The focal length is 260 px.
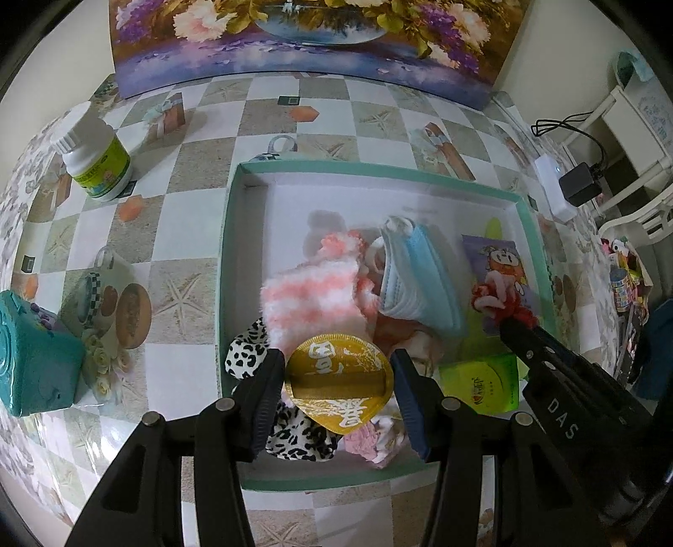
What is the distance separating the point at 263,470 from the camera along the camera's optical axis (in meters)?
0.143

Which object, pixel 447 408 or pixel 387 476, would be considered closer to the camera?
pixel 447 408

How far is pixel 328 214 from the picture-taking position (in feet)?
0.656

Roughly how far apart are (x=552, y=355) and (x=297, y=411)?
141 millimetres

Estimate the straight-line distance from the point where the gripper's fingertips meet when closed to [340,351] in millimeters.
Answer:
21

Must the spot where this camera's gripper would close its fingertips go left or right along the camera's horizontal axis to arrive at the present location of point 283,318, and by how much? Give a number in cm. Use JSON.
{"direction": "left", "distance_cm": 2.7}

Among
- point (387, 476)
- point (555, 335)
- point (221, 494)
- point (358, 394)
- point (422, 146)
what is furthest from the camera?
point (422, 146)

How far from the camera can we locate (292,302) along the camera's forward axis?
0.455 ft

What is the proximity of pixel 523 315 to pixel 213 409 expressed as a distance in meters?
0.182

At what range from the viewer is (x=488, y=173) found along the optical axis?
0.252m

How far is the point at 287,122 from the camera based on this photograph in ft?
0.731

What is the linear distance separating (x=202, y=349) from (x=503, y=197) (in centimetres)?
31.3

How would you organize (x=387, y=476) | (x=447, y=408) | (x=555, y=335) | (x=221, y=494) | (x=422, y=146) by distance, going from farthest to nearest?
(x=422, y=146)
(x=555, y=335)
(x=387, y=476)
(x=447, y=408)
(x=221, y=494)

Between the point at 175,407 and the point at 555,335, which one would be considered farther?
the point at 555,335

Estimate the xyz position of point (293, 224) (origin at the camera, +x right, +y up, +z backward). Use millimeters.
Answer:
(-32, 50, -193)

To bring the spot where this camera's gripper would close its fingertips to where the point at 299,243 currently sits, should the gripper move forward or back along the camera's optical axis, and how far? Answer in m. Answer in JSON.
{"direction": "forward", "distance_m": 0.059}

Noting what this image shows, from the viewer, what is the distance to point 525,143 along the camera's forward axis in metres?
0.308

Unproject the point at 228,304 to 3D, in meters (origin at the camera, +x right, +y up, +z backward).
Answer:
(-0.069, -0.010, -0.157)

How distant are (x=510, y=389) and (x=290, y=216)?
0.213 m

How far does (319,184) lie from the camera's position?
203 mm

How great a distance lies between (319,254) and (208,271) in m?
0.086

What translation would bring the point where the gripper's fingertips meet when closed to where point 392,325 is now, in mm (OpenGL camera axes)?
(33, 14, -13)

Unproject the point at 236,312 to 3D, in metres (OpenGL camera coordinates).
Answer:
(-0.068, -0.016, -0.169)

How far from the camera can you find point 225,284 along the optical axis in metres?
0.154

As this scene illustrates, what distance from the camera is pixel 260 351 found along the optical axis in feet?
0.435

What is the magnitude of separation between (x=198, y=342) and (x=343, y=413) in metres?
0.117
